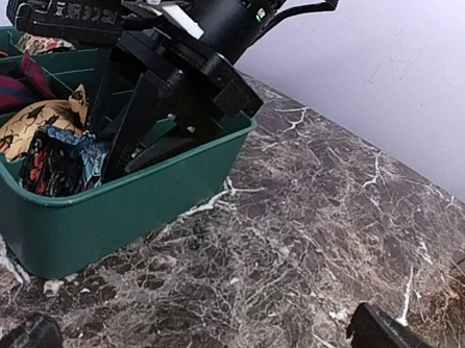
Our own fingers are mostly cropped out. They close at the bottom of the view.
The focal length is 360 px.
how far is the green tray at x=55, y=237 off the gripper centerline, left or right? Left: 8.4 cm
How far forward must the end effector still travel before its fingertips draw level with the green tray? 8.7 cm
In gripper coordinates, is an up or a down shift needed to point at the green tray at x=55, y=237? Down
